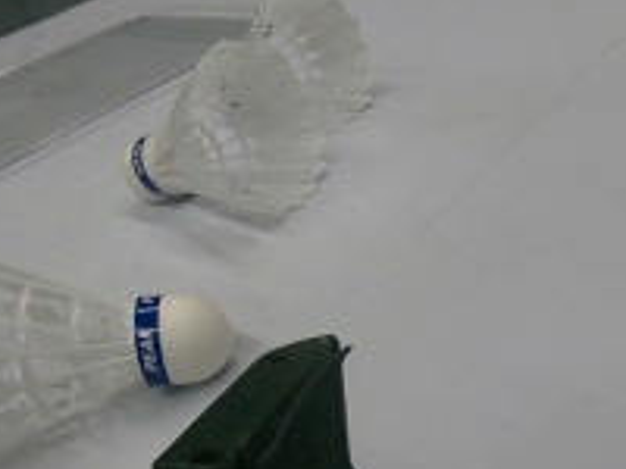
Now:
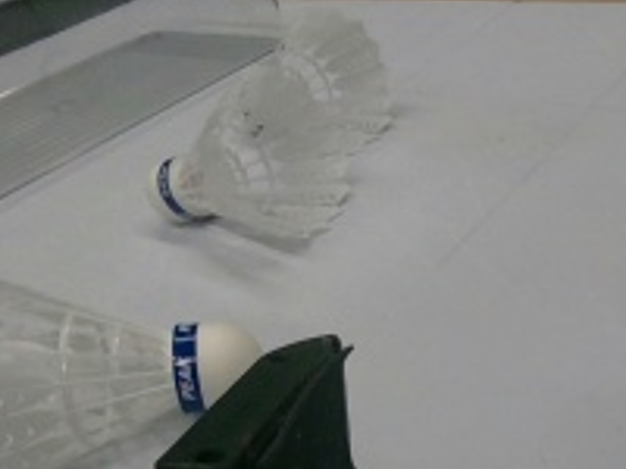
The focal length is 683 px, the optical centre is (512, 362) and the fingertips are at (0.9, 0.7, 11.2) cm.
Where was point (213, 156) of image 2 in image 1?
[185, 132]
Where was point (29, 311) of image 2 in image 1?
out of view
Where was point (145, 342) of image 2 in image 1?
[109, 314]
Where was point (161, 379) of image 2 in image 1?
[123, 351]
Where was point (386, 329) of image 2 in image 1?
[365, 308]
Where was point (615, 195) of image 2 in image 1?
[595, 170]
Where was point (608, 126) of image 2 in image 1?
[590, 102]
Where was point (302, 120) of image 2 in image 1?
[278, 97]
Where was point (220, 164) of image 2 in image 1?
[192, 140]
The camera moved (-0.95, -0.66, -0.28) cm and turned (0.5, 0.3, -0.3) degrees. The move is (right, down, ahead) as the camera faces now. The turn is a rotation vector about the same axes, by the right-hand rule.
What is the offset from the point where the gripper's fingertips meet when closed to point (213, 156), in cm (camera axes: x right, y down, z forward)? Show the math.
In image 1: (185, 132)
Lens distortion: small
With the camera's turn undone = (185, 132) rotated by (-0.5, -0.3, 0.3) degrees = (183, 136)
Shift in x = 183 - 213 = -30 px
Pixels from centre = 183 - 512 = -329 px
Depth = (focal length * move right - pixels from centre * move ahead) / shift = (683 * (-0.95) - (-329) * (-0.28)) / (-30) = (-648.85 - 92.12) / (-30) = -740.97 / (-30) = 24.7 cm
Right of the camera = (x - centre x) * depth / focal length = (213 - 512) * 24.7 / 683 = -10.8 cm
Down from the camera = (y - centre y) * depth / focal length = (156 - 362) * 24.7 / 683 = -7.4 cm
Offset = (right, down, depth) - fingertips = (-10.8, -7.4, 24.7) - (0.9, 0.7, 11.2) = (-11.7, -8.1, 13.5) cm
Would closing now pinch that exact spot? no
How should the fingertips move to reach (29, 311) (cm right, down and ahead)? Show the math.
In image 1: out of view, so can't triangulate
Depth by eye ~ 17.1 cm
Right of the camera = (x - centre x) * depth / focal length = (29 - 512) * 17.1 / 683 = -12.1 cm
Down from the camera = (y - centre y) * depth / focal length = (311 - 362) * 17.1 / 683 = -1.3 cm
Offset = (right, down, depth) - fingertips = (-12.1, -1.3, 17.1) - (0.9, 0.7, 11.2) = (-13.0, -2.0, 5.9) cm
Would closing now pinch that exact spot? no
